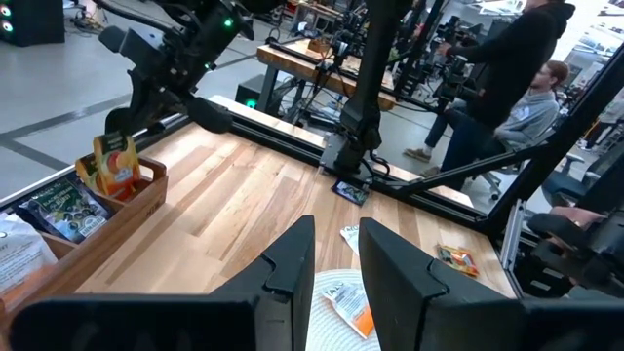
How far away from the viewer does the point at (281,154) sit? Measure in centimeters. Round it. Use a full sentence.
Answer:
The point at (281,154) lies at roughly 72 centimeters from the camera.
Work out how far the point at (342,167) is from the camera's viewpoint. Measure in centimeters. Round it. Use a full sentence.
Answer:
In camera coordinates, the point at (342,167) has a depth of 72 centimeters.
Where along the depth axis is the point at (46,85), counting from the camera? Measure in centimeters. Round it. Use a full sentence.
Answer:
In camera coordinates, the point at (46,85) has a depth of 220 centimeters.
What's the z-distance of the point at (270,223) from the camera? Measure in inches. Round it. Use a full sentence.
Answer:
From the lens, the point at (270,223) is about 20 inches away.
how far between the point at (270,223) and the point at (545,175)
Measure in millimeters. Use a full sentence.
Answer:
Between the point at (270,223) and the point at (545,175), the distance is 557 millimeters.
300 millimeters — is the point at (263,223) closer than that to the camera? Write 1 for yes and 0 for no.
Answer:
0
